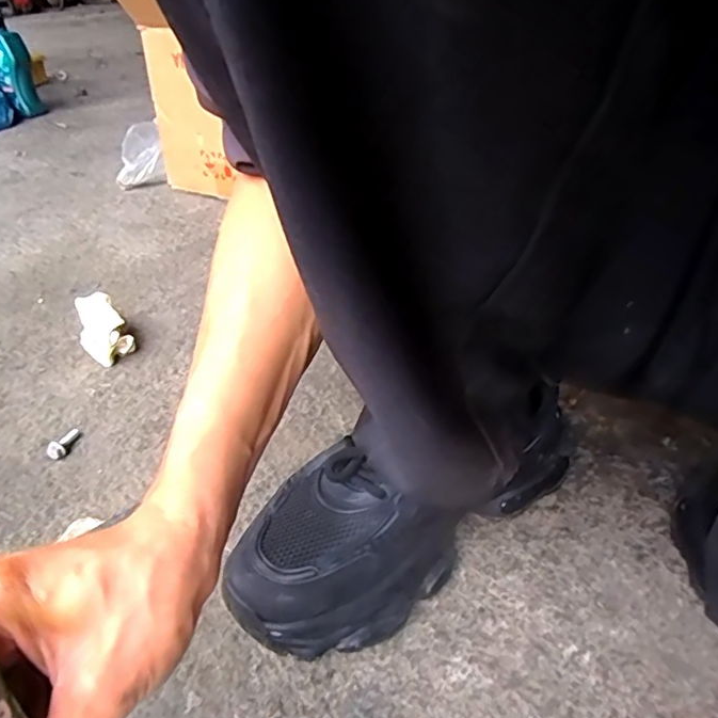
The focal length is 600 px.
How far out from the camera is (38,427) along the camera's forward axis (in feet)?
1.73

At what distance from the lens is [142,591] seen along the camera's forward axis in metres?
0.22

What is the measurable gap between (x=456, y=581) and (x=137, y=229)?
0.74 m

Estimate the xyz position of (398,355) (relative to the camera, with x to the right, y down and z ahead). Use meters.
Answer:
(0.013, -0.001, 0.210)

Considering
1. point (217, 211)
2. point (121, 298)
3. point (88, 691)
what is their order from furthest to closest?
point (217, 211)
point (121, 298)
point (88, 691)

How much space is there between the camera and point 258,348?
0.30 m

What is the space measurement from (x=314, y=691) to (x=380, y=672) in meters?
0.04

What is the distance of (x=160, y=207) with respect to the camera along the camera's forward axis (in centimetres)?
98.1

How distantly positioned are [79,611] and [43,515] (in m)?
0.28

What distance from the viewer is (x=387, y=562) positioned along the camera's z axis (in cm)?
35.7

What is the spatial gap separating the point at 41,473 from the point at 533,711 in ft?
1.33

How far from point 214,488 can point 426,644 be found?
191 millimetres

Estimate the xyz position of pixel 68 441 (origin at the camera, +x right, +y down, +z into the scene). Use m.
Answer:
(-0.258, 0.073, 0.511)

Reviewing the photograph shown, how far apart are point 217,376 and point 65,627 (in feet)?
0.41

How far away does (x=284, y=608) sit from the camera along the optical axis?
1.076ft

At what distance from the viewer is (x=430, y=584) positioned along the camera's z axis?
387mm

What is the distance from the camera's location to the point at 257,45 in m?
0.11

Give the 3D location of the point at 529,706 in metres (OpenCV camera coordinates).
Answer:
(0.093, 0.192, 0.338)

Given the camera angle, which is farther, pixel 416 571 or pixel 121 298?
pixel 121 298

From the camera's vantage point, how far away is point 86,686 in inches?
8.05

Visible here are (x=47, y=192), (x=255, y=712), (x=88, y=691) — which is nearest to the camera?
(x=88, y=691)

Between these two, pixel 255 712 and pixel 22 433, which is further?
pixel 22 433

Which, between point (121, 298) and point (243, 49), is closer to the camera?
point (243, 49)
